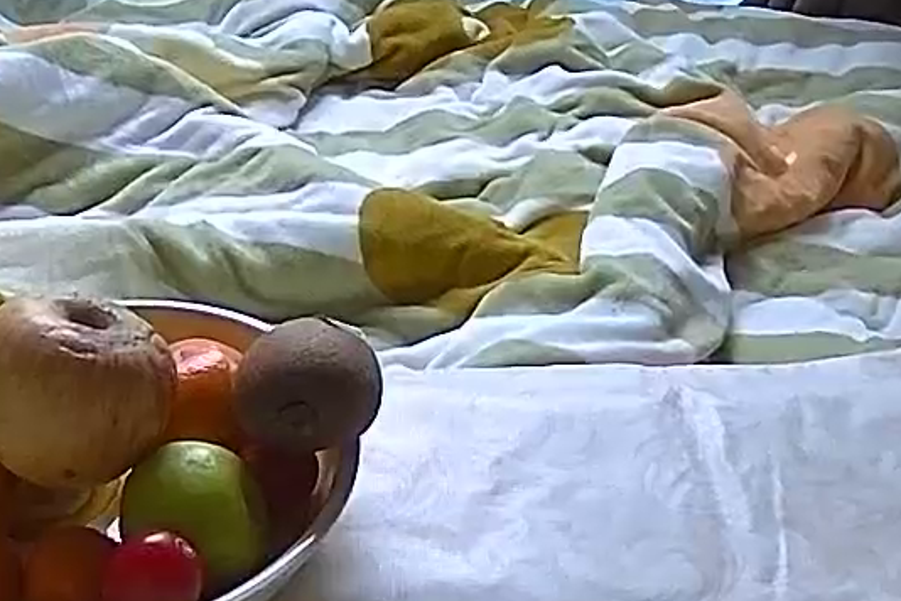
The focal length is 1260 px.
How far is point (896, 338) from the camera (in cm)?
90.0
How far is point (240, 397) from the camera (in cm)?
42.1
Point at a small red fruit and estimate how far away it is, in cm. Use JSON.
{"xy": [156, 583], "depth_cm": 37.4}
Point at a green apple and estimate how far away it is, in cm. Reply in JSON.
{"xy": [193, 490], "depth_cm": 40.0}
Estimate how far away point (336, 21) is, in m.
1.22
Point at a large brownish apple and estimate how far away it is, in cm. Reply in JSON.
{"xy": [71, 377], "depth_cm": 38.1}
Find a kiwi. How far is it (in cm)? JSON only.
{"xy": [306, 384], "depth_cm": 41.8}
